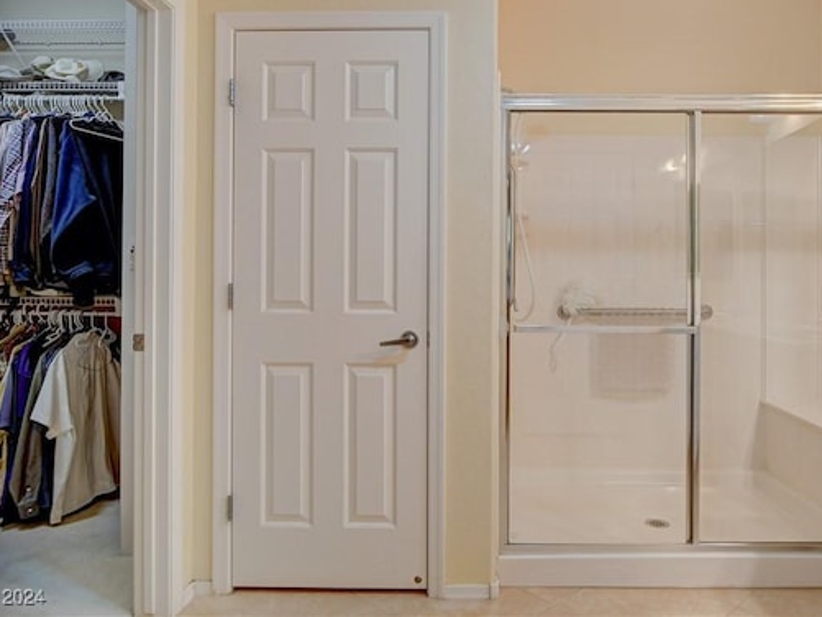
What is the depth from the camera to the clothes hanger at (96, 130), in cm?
246.1
